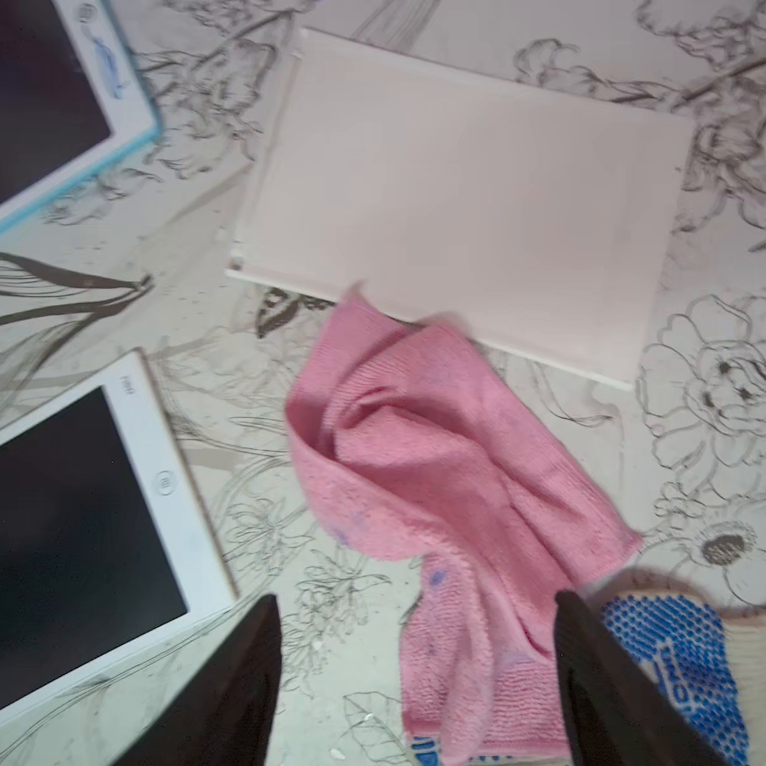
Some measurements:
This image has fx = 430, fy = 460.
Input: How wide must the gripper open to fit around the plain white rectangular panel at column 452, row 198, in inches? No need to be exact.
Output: Approximately 6 in.
